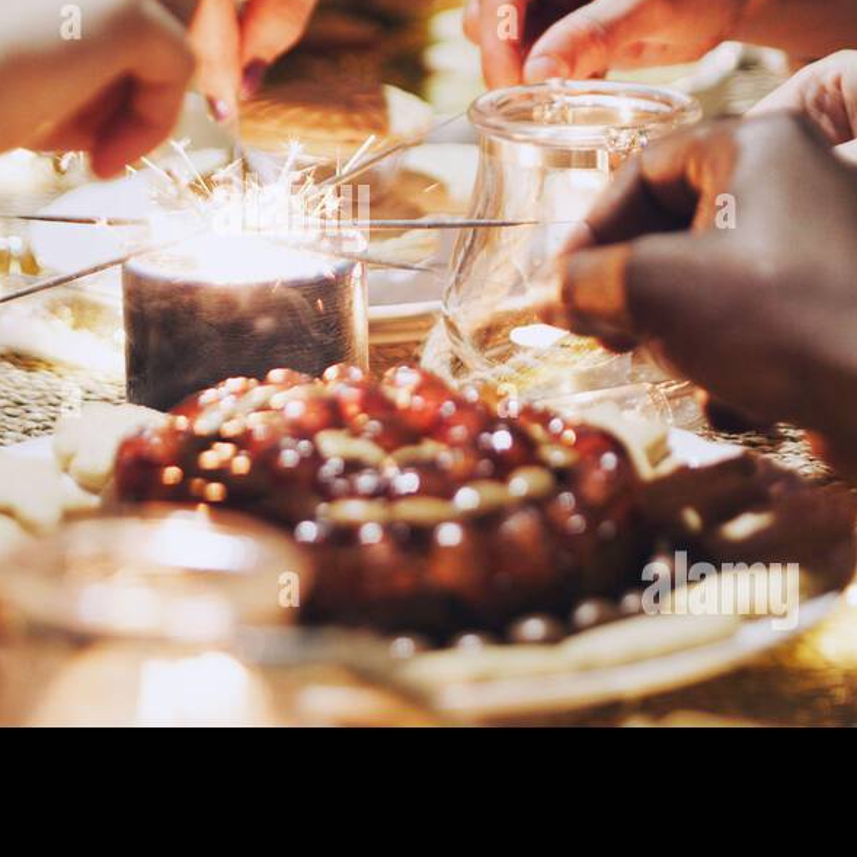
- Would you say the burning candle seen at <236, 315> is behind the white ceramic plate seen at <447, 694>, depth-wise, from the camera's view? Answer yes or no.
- Yes
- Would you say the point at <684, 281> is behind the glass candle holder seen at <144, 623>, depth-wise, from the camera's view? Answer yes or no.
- Yes
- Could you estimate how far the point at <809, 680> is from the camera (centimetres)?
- It's roughly 80.6 cm from the lens.
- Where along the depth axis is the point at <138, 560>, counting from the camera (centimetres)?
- Depth: 65.7 cm.
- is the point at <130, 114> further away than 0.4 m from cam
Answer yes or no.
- Yes
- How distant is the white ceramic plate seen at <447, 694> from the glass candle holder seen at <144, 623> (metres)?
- That's roughly 0.112 m.
